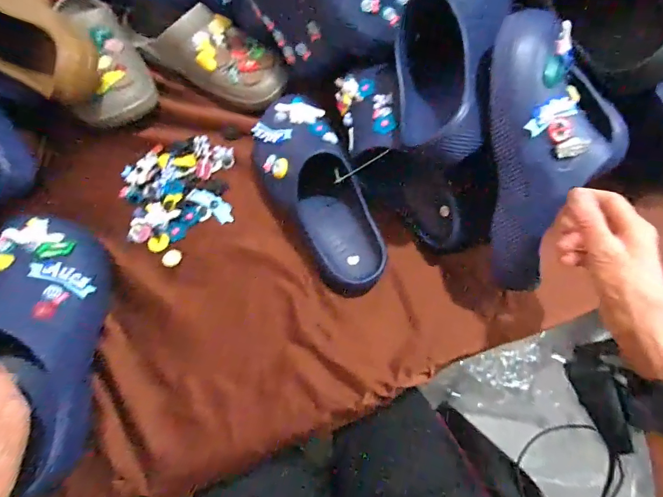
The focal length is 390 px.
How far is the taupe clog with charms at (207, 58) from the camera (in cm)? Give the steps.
Edges: (133, 10), (282, 94)
True size ≈ 25.2 cm
Size in pixels = sqrt((282 - 133)^2 + (94 - 10)^2) = 171 px
Depth = focal length * true size / size in pixels = 390 * 25.2 / 171 = 57.5 cm
